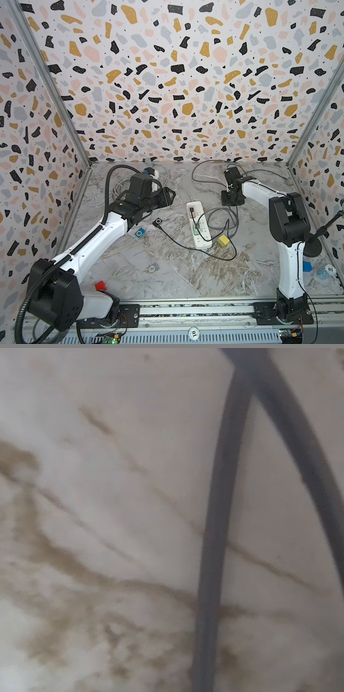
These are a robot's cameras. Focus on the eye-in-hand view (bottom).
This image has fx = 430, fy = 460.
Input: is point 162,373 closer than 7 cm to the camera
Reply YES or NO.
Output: NO
